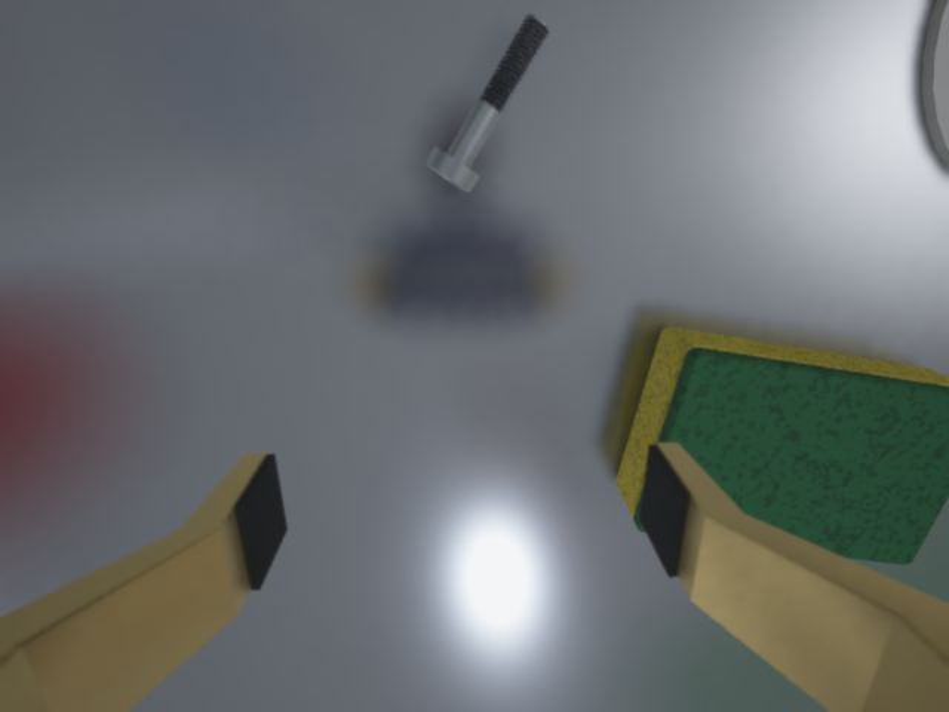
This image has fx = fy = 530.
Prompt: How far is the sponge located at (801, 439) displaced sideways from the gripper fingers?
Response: Right 10.6 cm.

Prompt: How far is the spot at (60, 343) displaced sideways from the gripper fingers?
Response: Left 13.5 cm.

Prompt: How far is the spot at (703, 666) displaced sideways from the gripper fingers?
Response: Right 10.7 cm.

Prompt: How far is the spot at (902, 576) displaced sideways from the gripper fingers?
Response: Right 18.4 cm.

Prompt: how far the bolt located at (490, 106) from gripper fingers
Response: 10.3 cm.

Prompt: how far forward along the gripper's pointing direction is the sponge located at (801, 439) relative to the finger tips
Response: 5.0 cm.

